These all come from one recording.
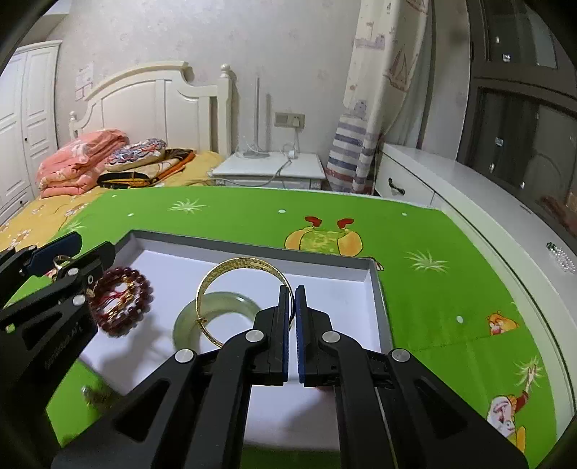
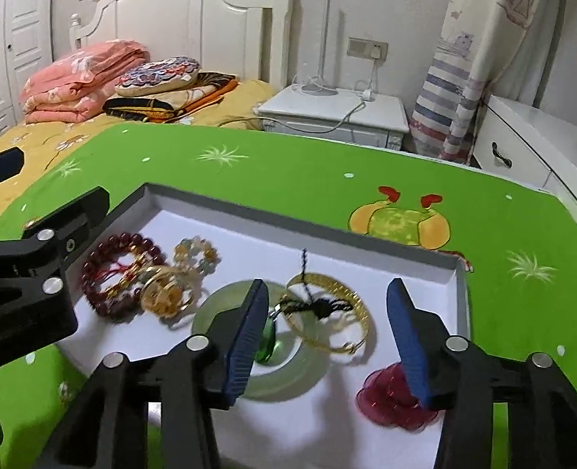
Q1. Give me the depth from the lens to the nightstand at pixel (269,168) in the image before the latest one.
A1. That's 1.014 m.

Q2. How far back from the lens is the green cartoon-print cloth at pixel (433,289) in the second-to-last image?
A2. Approximately 0.220 m.

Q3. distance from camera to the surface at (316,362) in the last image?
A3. Depth: 0.172 m.

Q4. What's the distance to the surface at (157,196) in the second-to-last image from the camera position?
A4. 0.384 m or so.

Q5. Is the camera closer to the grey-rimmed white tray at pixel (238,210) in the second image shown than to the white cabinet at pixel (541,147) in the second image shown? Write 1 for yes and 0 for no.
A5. 1

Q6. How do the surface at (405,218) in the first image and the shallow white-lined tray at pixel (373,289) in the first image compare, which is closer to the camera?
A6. The shallow white-lined tray at pixel (373,289) in the first image sits closer.

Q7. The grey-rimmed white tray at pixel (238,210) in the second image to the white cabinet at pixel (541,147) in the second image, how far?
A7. Best guess: 0.532 m.

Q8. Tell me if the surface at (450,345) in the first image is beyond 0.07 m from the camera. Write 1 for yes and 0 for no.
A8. 1

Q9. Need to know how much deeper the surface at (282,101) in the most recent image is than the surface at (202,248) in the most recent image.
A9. It's 0.808 m deeper.

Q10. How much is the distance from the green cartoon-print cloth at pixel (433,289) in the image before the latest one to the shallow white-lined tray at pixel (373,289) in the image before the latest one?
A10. Around 0.096 m.

